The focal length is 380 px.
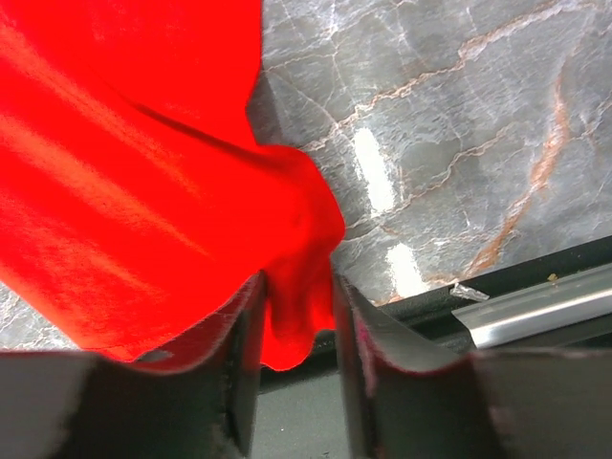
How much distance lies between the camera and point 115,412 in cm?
3.8

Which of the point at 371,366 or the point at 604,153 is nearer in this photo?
the point at 371,366

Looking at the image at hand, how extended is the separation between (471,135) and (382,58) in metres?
0.04

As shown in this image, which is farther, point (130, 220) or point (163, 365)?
point (130, 220)

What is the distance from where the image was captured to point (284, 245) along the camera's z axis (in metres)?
0.14

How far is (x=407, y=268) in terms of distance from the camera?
0.498 feet

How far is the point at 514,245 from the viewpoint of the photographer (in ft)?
0.49

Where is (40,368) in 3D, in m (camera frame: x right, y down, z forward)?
(-0.024, 0.013, 0.034)

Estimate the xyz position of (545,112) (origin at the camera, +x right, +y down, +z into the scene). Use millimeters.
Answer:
(89, -44, 137)

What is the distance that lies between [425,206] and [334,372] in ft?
0.27

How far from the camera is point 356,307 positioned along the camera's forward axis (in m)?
0.10

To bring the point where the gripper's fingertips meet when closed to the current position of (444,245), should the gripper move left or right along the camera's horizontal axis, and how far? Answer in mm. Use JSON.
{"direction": "right", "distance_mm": 58}

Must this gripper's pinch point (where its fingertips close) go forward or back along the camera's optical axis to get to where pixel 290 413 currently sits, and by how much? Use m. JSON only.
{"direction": "forward", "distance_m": 0.020}

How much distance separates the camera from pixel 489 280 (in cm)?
16.2

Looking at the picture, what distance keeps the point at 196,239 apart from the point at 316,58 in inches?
3.18

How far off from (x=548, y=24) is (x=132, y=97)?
0.15m

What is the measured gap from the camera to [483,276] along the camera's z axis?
0.524 ft

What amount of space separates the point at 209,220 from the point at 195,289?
0.03m

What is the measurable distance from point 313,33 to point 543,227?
0.378 ft

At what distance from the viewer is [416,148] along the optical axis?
141 millimetres

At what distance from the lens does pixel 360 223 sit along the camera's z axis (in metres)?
0.15

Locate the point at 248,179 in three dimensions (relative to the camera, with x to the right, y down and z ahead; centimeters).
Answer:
(-2.1, -1.9, 13.8)

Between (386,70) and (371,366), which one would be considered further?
(386,70)

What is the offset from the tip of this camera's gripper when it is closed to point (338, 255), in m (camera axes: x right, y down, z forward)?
(0.016, -0.011, 0.002)

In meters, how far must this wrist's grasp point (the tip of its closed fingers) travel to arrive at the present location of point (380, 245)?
0.04
